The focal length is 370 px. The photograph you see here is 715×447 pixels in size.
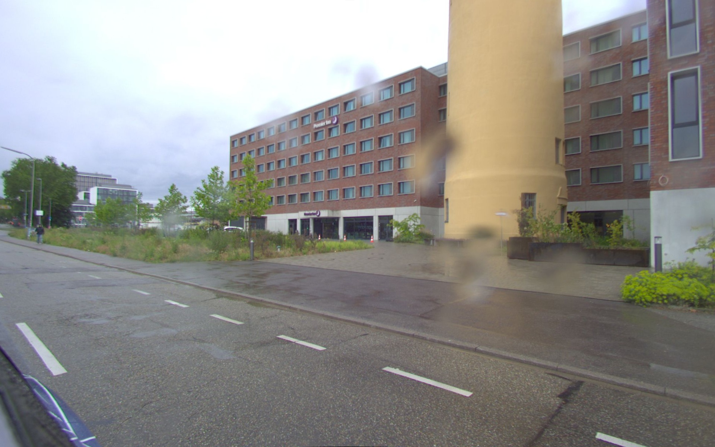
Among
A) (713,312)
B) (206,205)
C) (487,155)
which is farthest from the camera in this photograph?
(206,205)

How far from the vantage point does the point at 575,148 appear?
3580 centimetres

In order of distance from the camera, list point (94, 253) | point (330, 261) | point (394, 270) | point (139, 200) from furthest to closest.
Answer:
point (139, 200) → point (94, 253) → point (330, 261) → point (394, 270)

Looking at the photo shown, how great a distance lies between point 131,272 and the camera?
11.8 meters

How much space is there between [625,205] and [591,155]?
5.37m

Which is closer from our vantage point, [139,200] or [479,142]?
[479,142]

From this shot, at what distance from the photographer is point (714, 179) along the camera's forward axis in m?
11.6

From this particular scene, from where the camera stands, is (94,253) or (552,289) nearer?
(552,289)

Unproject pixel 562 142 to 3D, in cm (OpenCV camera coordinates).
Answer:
(1524, -562, 2688)

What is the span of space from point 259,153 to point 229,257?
5338 cm

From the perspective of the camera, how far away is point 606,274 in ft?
34.9

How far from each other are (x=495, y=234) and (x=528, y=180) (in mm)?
4135

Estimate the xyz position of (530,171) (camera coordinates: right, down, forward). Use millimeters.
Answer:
(12204, -3349, 25402)

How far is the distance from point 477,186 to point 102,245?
24.6 m

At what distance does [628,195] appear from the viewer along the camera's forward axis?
32760 millimetres

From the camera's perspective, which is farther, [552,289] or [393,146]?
[393,146]

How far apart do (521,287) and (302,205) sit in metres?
50.8

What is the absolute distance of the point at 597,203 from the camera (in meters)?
34.4

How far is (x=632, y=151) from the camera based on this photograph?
32705 millimetres

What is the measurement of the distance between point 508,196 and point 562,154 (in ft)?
18.1

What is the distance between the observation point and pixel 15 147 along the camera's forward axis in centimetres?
3775

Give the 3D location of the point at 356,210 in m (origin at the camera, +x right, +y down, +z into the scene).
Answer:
(0.69, -1.57, 50.36)

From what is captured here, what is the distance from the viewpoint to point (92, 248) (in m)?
21.9
